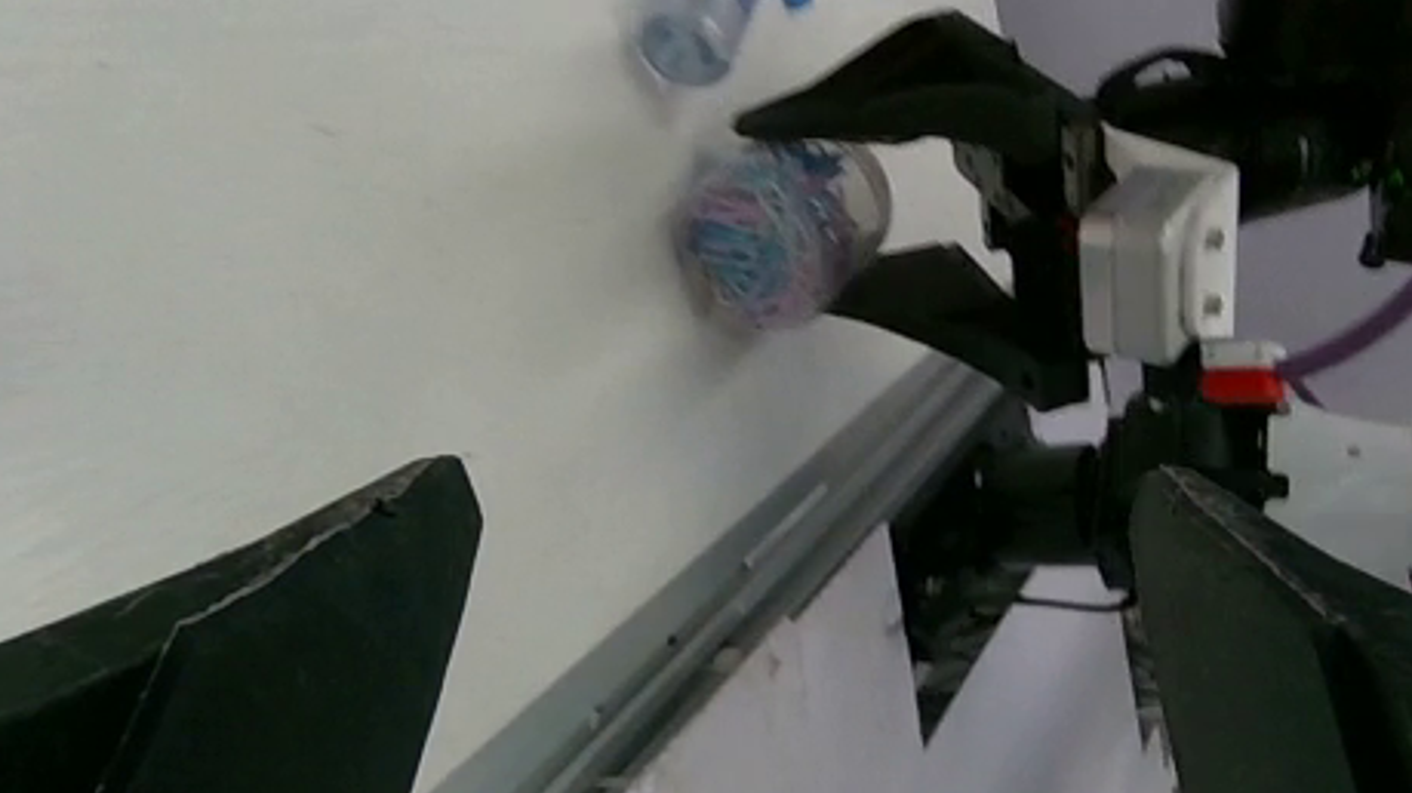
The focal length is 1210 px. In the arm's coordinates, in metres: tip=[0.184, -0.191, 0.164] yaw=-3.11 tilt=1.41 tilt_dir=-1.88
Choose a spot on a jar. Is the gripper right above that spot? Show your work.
Jar: at (779, 228)
Going straight down, the gripper lands at: (44, 553)
Gap right in the picture ~ 0.183 m
Gap up in the picture ~ 0.126 m
Picture right, in the arm's axes = (cos(yaw), sin(yaw)) = (cos(-3.11), sin(-3.11)) = (-1.000, -0.032)
Picture up, in the arm's axes = (-sin(yaw), cos(yaw)) = (0.032, -1.000)
Move = gap right * picture right + gap up * picture up = 0.183 * (-1.000, -0.032) + 0.126 * (0.032, -1.000) = (-0.179, -0.132) m
New position = tip + move = (0.184, -0.191) + (-0.179, -0.132) = (0.005, -0.323) m
Distance to move = sqrt((-0.179)**2 + (-0.132)**2) = 0.222 m
Lined up (within 0.02 m)? 0.222 >= 0.02, so no
